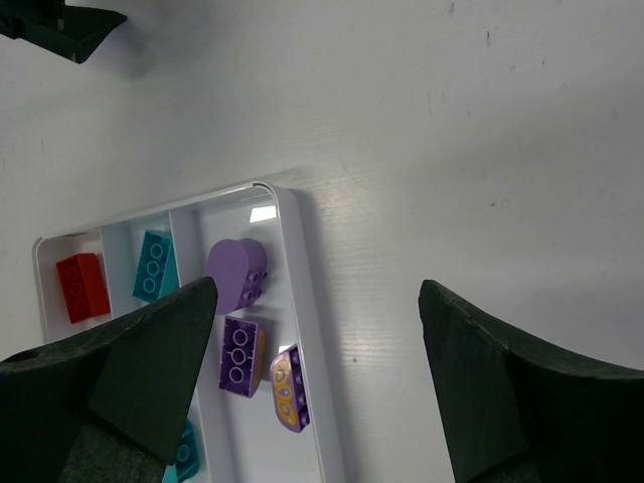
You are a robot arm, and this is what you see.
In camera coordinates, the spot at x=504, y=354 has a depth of 0.078 m.
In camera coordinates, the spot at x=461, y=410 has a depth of 0.101 m.
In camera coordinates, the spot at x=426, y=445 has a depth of 0.306 m.
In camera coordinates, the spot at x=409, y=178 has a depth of 0.309 m.
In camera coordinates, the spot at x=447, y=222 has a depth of 0.300 m.
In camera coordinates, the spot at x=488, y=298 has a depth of 0.291 m.
